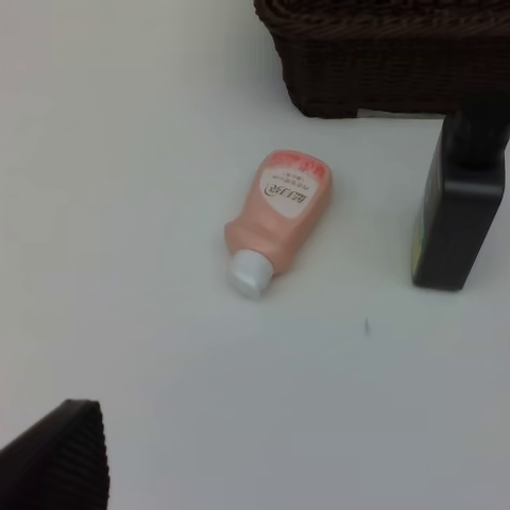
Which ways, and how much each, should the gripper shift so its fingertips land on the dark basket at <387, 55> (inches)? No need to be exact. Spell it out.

Right three inches, then up one inch, then forward fifteen inches

